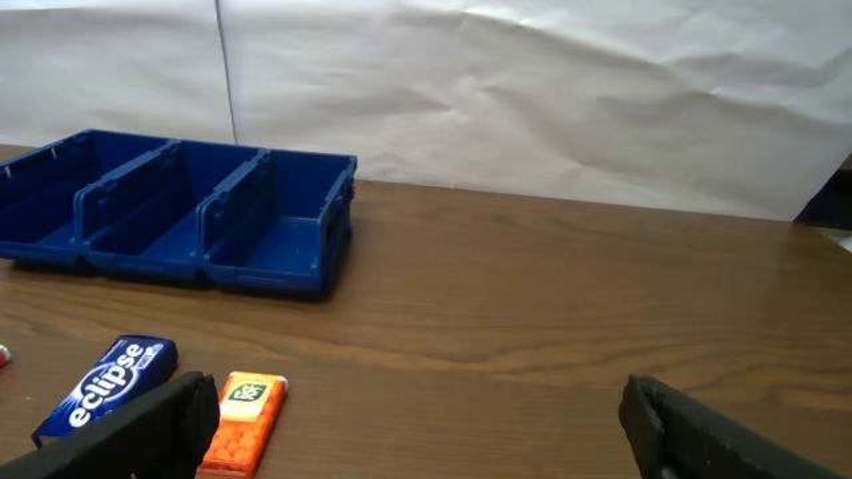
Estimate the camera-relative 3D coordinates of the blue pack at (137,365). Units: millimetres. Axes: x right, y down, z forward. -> (-180, 77, 273)
